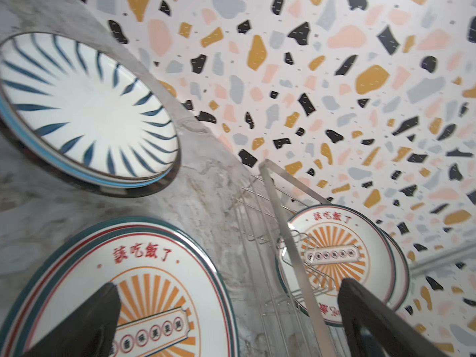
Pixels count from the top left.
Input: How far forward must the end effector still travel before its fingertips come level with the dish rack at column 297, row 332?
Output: About 15.4 cm.
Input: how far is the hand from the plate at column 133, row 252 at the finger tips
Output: The fingertips are 15.2 cm from the plate at column 133, row 252.
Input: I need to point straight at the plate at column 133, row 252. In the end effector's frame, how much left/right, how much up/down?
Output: The sideways and vertical offset from the gripper's axis to the plate at column 133, row 252 is 8.9 cm left and 7.6 cm down.
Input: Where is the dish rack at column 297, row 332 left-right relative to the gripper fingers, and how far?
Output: Looks like 11.8 cm right.
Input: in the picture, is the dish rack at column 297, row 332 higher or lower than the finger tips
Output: In the picture, the dish rack at column 297, row 332 appears lower than the finger tips.
